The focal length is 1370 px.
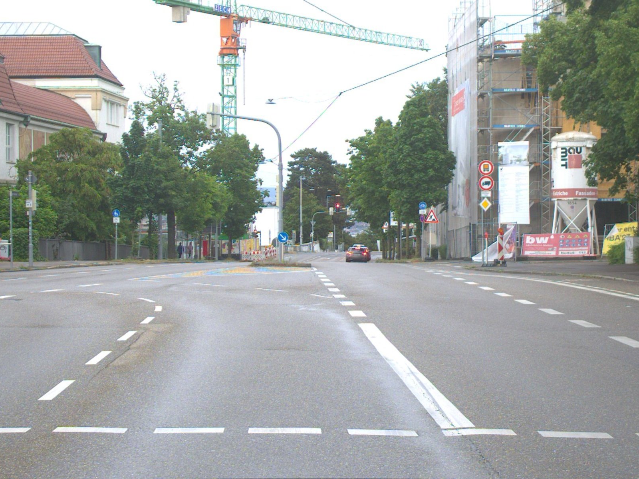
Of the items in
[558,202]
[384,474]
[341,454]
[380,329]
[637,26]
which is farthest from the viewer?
[558,202]

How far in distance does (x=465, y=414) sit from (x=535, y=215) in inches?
2436

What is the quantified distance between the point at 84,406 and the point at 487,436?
3406 mm

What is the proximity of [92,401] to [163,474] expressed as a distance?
143 inches

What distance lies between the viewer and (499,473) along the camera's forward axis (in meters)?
8.34

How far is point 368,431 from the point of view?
33.3ft

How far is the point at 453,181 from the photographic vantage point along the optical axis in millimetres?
77310

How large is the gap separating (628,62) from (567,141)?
31183 millimetres

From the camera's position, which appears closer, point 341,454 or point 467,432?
point 341,454

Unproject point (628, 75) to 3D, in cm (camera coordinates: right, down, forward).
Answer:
(905, -478, 4027)

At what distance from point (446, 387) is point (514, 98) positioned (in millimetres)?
66181

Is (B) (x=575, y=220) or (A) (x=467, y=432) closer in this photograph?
(A) (x=467, y=432)

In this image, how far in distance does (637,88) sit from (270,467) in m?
33.5

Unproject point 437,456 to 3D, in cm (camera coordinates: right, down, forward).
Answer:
(77, 142, 901)

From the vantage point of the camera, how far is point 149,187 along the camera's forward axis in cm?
7748

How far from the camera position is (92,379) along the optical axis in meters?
13.0

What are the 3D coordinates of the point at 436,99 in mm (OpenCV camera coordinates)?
(6601, -7859, 77501)

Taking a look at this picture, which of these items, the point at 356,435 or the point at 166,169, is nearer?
the point at 356,435

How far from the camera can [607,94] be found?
1831 inches

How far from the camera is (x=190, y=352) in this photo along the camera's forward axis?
52.4 feet

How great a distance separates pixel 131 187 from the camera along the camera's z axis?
7764cm

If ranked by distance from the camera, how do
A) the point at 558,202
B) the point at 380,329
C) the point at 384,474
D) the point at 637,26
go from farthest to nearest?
1. the point at 558,202
2. the point at 637,26
3. the point at 380,329
4. the point at 384,474

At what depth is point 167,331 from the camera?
19.0m
